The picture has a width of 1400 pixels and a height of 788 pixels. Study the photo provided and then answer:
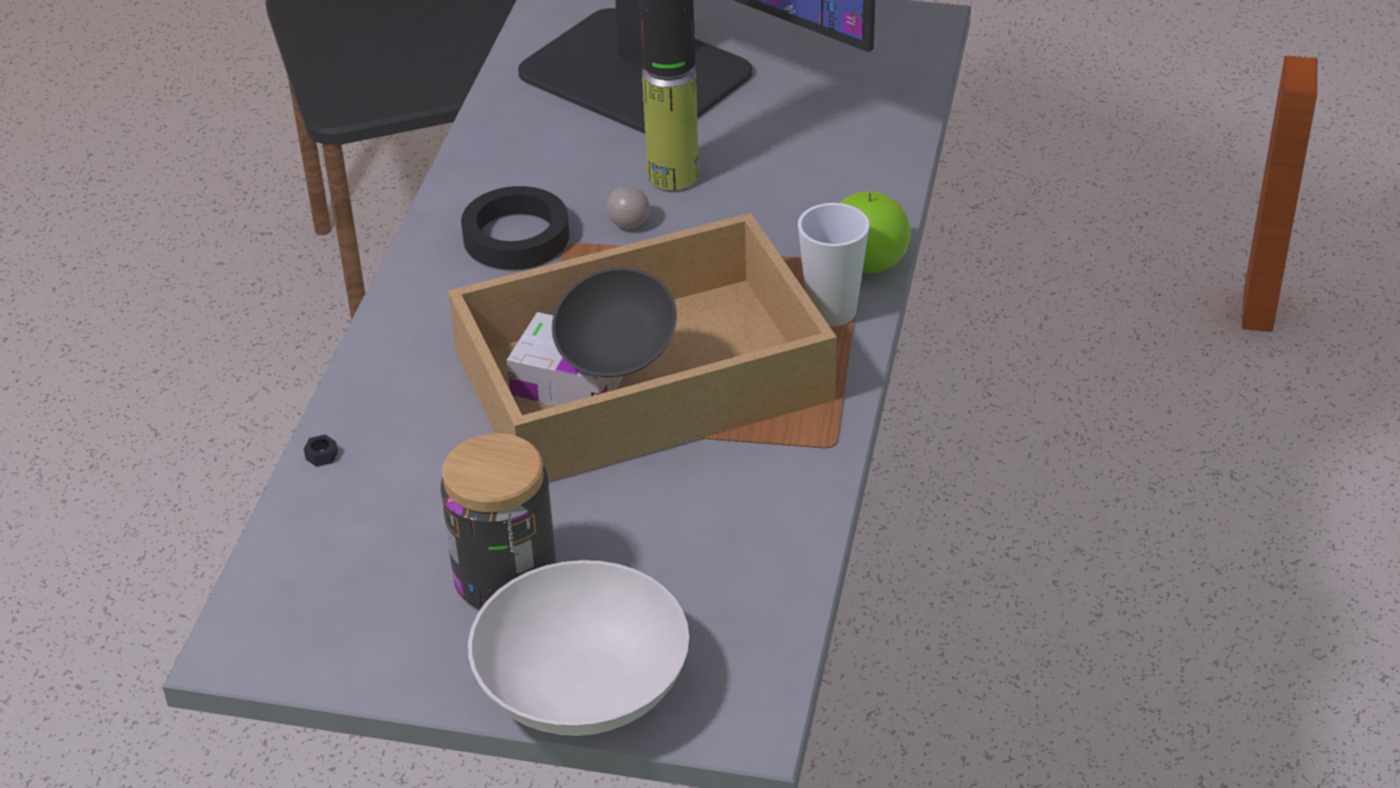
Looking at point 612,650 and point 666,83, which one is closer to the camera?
point 612,650

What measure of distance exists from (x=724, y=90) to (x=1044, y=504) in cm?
104.4

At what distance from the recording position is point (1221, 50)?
4063mm

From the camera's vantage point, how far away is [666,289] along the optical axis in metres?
1.98

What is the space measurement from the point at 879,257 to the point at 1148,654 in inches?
41.95

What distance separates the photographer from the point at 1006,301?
11.594ft

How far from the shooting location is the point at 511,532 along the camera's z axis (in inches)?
69.70

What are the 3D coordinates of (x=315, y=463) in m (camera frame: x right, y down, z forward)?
(-0.341, 0.062, 1.970)

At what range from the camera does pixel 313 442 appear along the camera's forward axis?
1980 millimetres

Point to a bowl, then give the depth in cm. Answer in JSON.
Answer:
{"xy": [614, 322], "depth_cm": 200.8}

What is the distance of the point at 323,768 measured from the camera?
2.86 meters

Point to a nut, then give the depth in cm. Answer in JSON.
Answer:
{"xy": [319, 455], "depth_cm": 196.6}

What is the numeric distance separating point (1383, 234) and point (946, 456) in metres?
0.92

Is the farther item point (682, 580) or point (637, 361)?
point (637, 361)

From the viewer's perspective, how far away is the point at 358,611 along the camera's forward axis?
1840 mm

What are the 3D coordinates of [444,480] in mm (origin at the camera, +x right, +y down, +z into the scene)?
(-204, 69, 1769)

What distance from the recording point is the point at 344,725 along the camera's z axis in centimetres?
176.9

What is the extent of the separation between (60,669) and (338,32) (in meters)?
1.02

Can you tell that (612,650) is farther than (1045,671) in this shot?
No
